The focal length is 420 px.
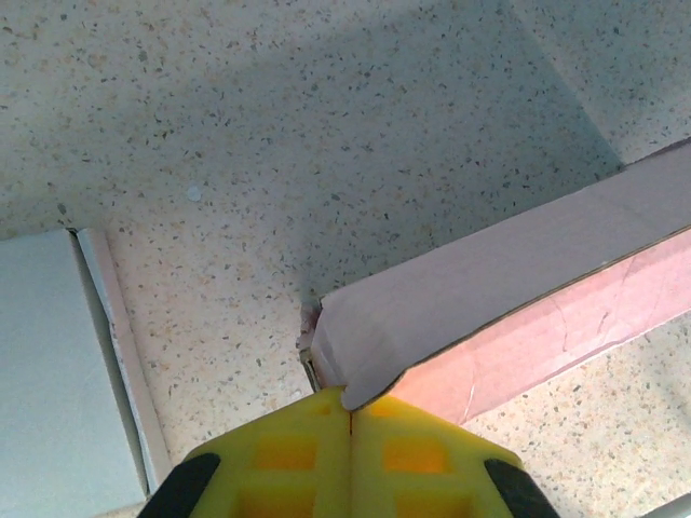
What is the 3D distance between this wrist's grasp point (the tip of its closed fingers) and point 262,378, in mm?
143

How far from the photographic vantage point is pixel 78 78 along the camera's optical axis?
0.666 feet

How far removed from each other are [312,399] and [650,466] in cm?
28.9

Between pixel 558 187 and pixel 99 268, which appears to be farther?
pixel 558 187

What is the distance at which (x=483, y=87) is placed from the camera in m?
0.231

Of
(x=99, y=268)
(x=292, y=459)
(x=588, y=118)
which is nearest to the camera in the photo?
(x=292, y=459)

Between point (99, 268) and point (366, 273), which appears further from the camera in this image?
point (366, 273)

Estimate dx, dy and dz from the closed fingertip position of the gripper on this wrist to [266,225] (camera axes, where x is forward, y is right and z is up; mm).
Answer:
(127, -43, 52)

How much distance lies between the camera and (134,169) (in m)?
0.209

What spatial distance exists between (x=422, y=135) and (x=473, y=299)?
0.152m

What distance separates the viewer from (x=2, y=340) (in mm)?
177

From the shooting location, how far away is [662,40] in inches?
9.62

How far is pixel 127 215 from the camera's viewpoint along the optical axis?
0.690ft

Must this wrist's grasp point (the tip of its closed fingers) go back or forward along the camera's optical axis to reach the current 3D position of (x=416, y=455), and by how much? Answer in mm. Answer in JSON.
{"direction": "back", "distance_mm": 22}

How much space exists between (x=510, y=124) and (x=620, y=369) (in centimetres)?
16.4

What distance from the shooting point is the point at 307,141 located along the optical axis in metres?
0.220

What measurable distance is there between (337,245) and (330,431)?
15.9 cm

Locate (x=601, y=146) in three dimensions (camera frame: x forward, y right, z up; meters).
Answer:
(0.244, 0.150, 0.066)

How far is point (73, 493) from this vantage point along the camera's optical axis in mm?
186

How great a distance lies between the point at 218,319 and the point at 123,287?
0.050 meters

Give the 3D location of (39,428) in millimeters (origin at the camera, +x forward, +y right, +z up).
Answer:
(182, -134, -75)

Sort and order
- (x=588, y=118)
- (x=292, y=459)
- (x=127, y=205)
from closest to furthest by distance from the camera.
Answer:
(x=292, y=459) → (x=127, y=205) → (x=588, y=118)

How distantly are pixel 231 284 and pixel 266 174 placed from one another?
6.0 centimetres

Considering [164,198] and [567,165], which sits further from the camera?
[567,165]

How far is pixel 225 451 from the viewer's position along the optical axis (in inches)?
2.53

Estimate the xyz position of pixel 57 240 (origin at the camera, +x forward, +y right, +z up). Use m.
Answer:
(0.177, -0.123, 0.008)

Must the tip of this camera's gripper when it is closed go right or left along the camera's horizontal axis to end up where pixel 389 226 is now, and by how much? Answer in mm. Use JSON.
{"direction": "right", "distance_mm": 23}
